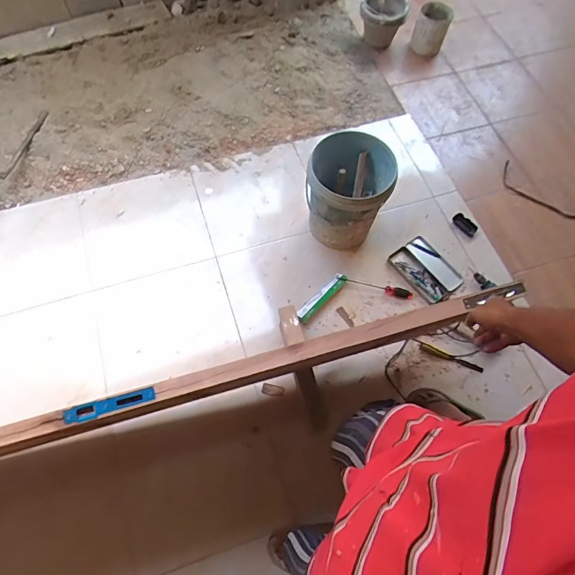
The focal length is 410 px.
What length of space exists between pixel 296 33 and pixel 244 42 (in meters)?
0.353

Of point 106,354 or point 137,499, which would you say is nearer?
point 137,499

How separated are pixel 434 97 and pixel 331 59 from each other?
0.625 metres

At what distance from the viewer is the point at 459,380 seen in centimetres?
146.3

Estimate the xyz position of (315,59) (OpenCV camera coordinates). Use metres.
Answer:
(0.156, -1.277, 2.272)

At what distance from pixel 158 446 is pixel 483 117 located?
6.887 ft

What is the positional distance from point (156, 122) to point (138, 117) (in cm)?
8.4

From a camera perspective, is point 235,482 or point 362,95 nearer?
point 235,482

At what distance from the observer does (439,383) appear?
1471 mm

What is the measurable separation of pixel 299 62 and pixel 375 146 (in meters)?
1.098

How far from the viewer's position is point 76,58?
2170mm

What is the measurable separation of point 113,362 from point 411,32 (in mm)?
2415

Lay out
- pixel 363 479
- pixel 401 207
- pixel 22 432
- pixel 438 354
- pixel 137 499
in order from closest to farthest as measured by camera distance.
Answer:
pixel 363 479 < pixel 22 432 < pixel 137 499 < pixel 438 354 < pixel 401 207

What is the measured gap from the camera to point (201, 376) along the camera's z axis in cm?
80.9

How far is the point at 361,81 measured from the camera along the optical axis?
7.378 feet

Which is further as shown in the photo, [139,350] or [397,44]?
[397,44]

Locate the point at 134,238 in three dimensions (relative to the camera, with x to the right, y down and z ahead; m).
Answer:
(-0.642, -0.206, 1.706)

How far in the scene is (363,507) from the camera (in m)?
0.431

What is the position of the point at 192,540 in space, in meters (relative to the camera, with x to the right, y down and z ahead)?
(-0.296, 0.790, 1.267)

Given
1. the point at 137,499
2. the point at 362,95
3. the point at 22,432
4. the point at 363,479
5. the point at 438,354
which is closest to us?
the point at 363,479

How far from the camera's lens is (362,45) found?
2.471m

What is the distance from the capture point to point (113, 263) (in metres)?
1.667

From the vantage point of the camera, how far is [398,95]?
7.220ft
